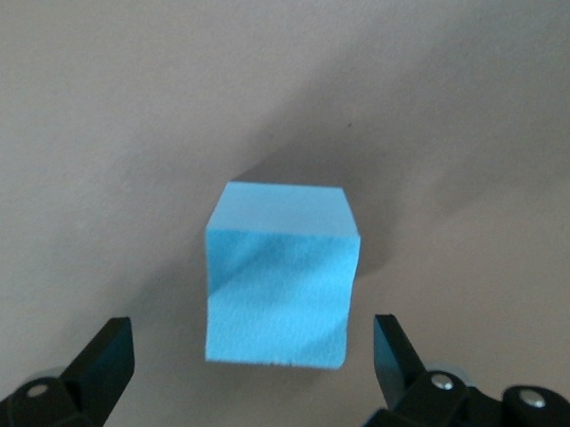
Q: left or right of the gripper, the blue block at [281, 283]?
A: right
